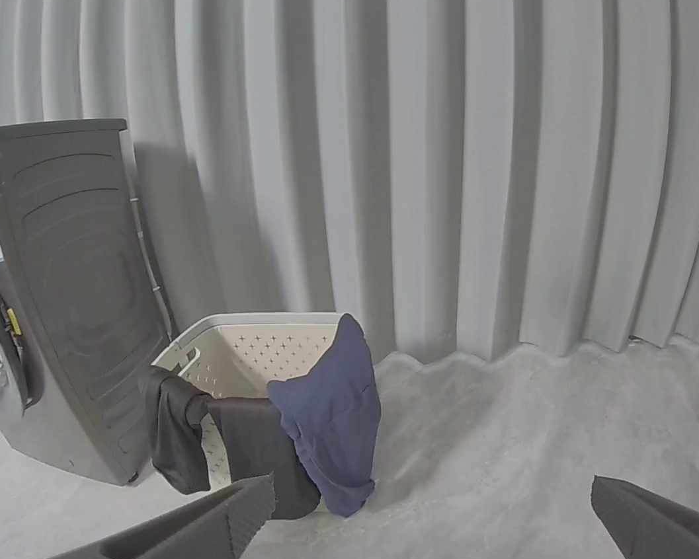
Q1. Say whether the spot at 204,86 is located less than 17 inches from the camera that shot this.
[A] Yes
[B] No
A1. B

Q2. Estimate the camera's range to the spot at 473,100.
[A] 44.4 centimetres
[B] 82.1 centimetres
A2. B

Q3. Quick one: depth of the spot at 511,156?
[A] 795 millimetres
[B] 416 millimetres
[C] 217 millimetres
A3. A

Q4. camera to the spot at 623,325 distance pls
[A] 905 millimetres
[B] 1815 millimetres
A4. A

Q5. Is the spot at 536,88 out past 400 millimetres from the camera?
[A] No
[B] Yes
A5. B

